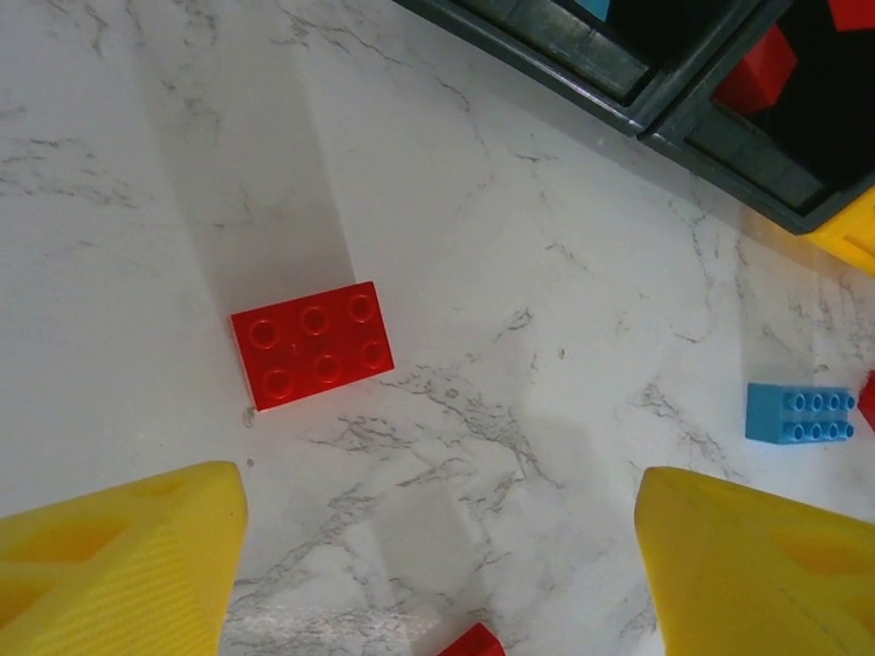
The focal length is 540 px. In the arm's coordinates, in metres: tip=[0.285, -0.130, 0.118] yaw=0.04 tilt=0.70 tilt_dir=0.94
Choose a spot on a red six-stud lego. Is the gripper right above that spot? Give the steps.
Red six-stud lego: pixel (312, 342)
Where the gripper would land: (301, 410)
Gap right in the image ~ -0.001 m
Gap up in the image ~ 0.025 m
Image right, in the arm's axes = (cos(yaw), sin(yaw)) = (cos(0.04), sin(0.04)) = (0.999, 0.040)
Image up, in the arm's axes = (-sin(yaw), cos(yaw)) = (-0.040, 0.999)
Move = gap right * image right + gap up * image up = -0.001 * (0.999, 0.040) + 0.025 * (-0.040, 0.999) = (-0.002, 0.025) m
Target = tip + move = (0.285, -0.130) + (-0.002, 0.025) = (0.283, -0.105) m
Length of the move = sqrt((-0.002)**2 + 0.025**2) = 0.025 m
Lined up (within 0.02 m)? 0.025 >= 0.02, so no
